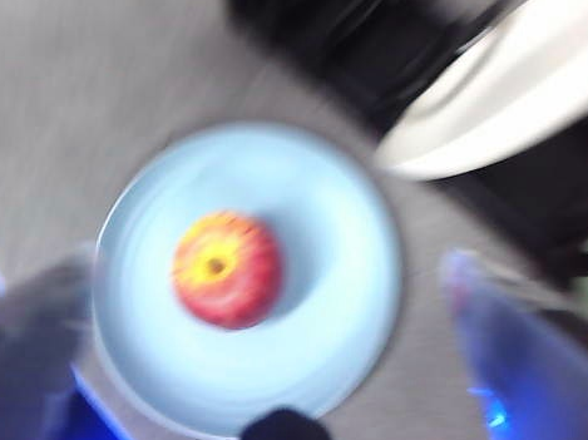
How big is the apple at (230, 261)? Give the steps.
True size: about 6.4 cm
Edge pixels: (212, 322), (244, 215)
Size in pixels = sqrt((244 - 212)^2 + (322 - 215)^2) = 112 px
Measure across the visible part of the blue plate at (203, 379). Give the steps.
True size: about 19.6 cm
Edge pixels: (246, 124), (246, 424)
Size in pixels = 424 - 124 = 300 px
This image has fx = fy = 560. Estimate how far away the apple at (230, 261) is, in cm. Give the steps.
Depth = focal length * true size / size in pixels = 560 * 6.4 / 112 = 32.0 cm
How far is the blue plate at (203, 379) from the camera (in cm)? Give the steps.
Depth = focal length * true size / size in pixels = 560 * 19.6 / 300 = 36.6 cm
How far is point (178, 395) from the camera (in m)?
0.35
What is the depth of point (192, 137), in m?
0.41
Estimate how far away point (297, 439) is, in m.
0.34
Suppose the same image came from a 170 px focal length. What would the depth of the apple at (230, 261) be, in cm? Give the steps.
Depth = focal length * true size / size in pixels = 170 * 6.4 / 112 = 9.7 cm
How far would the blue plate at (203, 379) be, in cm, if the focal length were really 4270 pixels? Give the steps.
Depth = focal length * true size / size in pixels = 4270 * 19.6 / 300 = 279.0 cm
